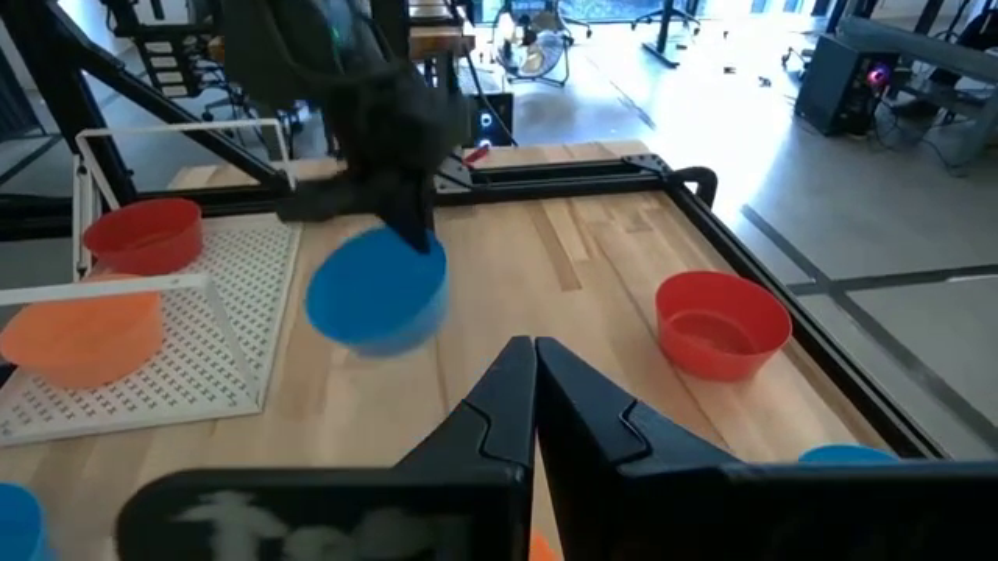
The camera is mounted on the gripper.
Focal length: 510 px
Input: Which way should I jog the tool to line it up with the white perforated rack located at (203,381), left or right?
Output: I'd say left.
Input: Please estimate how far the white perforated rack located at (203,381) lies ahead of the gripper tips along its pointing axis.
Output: 293 millimetres.
